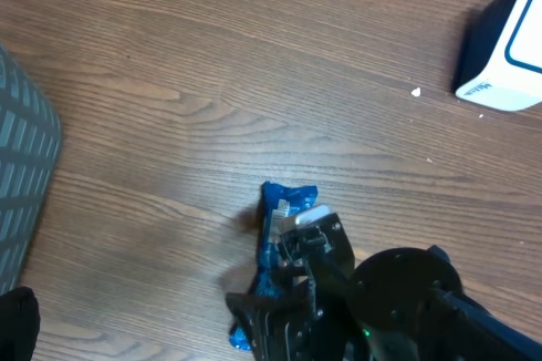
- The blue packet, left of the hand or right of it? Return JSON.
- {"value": "right"}
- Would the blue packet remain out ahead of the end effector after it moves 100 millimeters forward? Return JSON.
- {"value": true}
